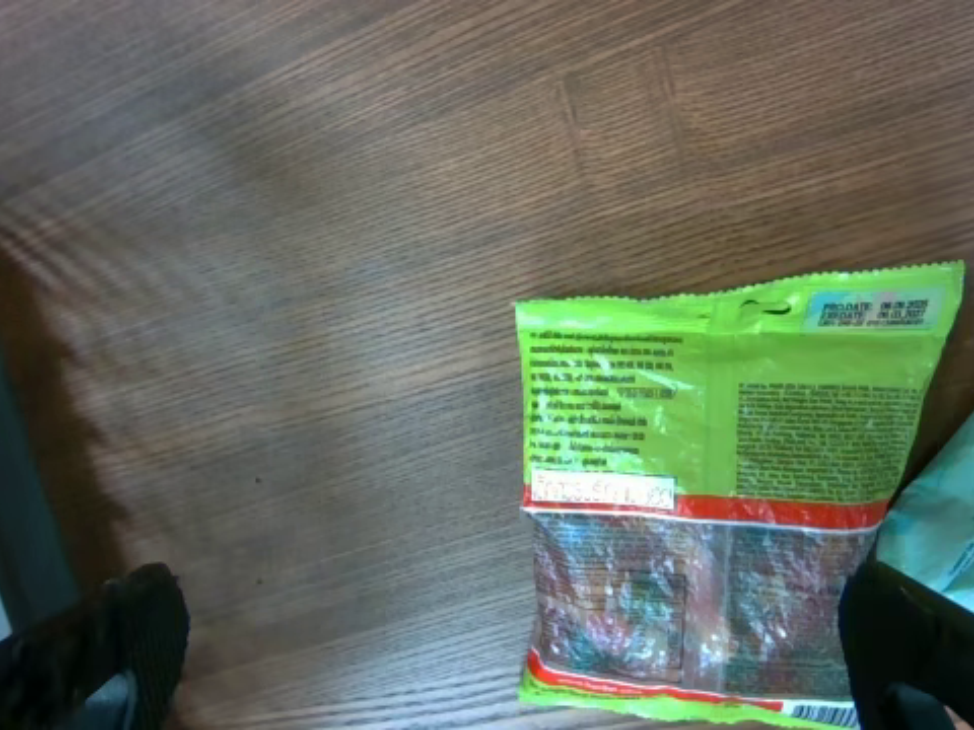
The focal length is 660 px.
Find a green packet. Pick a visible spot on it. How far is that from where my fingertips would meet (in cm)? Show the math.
Where the fingertips would meet: pixel (510, 600), depth ≈ 9.5 cm
Green packet: pixel (725, 404), depth ≈ 21.8 cm
Forward = object depth − fingertip depth = 21.8 − 9.5 = 12.3 cm
Right of the fingertips ≈ 7.0 cm
Down from the fingertips ≈ -2.1 cm
Distance = √(forward² + right² + down²) = √(12.3² + 7.0² + (-2.1)²) = 14.3 cm
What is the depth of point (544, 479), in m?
0.232
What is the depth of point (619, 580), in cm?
23.2
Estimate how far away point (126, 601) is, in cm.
8.2
